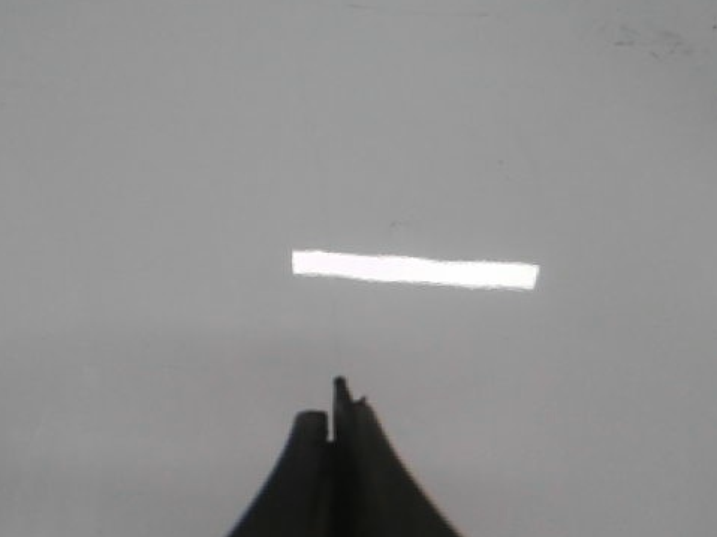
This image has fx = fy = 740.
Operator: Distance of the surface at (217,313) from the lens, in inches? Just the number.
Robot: 13.0
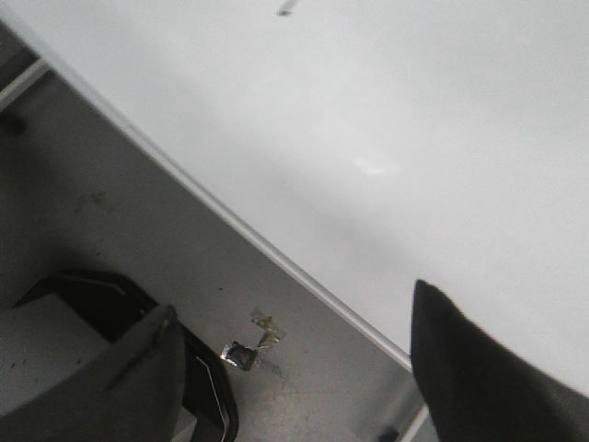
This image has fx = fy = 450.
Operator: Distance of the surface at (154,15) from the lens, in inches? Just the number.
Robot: 15.3
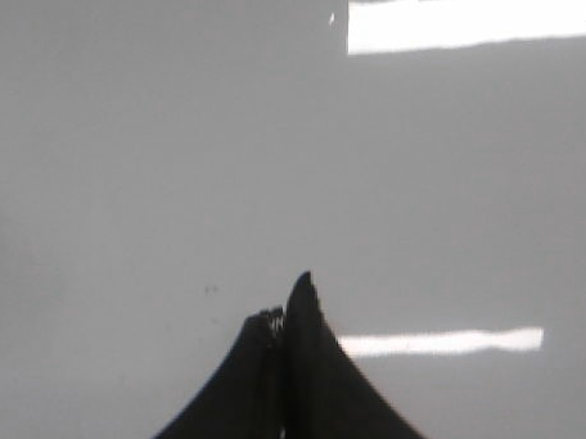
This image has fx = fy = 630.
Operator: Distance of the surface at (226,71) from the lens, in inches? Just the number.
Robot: 18.3
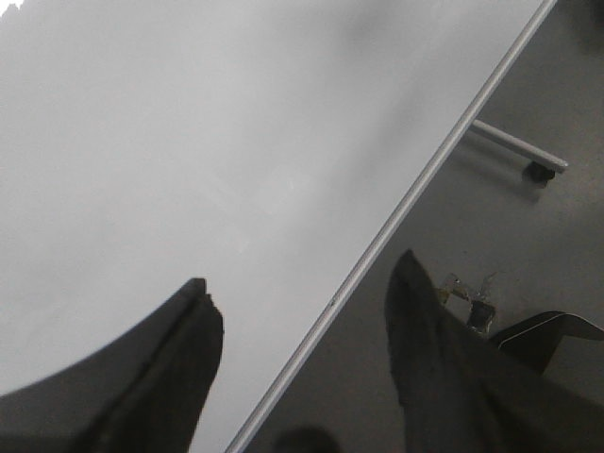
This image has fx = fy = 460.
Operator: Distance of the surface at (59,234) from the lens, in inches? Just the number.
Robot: 12.1
